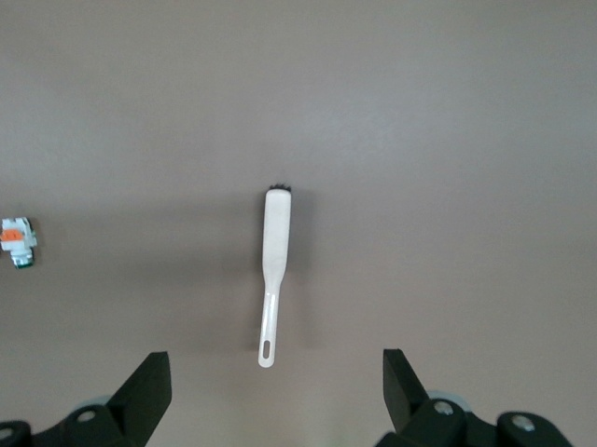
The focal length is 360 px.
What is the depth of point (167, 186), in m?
0.593
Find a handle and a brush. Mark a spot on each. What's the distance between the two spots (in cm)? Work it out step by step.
Handle: pixel (270, 300), depth ≈ 56.4 cm
Brush: pixel (276, 219), depth ≈ 55.1 cm
Gap across the image ≈ 12.7 cm
Depth gap = 56.4 - 55.1 = 1.3 cm
Straight-line distance = √(gap across the image² + depth gap²) = √(12.7² + 1.3²) = 12.8 cm
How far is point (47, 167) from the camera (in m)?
0.589
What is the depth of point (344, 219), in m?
0.600
